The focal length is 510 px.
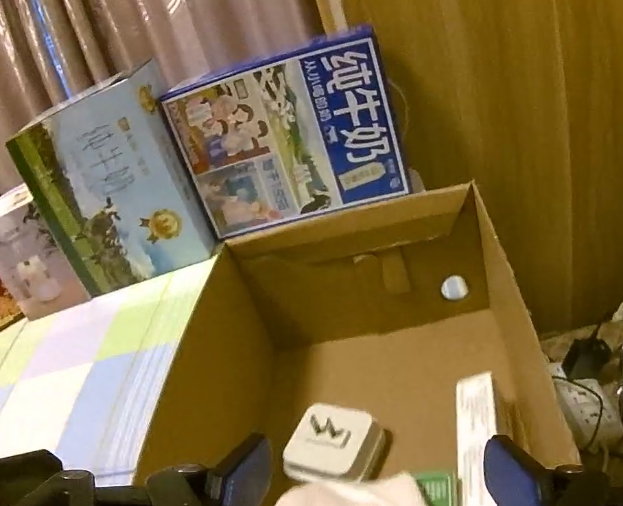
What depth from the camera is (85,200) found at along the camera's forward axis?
0.639 m

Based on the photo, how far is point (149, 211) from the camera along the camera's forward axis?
2.152ft

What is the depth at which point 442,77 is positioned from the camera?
686mm

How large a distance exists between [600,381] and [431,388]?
42.1cm

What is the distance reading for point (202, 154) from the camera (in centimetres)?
65.6

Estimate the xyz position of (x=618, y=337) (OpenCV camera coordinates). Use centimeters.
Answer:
(47.9, 12.3, 69.5)

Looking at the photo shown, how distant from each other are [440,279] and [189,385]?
8.95 inches

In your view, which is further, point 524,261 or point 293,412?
point 524,261

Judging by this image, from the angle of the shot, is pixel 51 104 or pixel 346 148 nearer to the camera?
pixel 346 148

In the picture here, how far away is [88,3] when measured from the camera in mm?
1325

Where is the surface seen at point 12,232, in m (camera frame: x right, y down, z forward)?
(-0.433, -0.043, 0.654)

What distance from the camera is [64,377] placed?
58.0 cm

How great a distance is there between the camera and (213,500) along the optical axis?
8.9 cm

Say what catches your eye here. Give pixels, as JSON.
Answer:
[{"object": "long white medicine carton", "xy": [477, 451]}]

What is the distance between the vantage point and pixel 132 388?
0.522 metres

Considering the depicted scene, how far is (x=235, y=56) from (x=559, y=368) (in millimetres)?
1240

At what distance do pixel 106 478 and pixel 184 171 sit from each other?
396 mm

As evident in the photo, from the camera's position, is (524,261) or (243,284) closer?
(243,284)
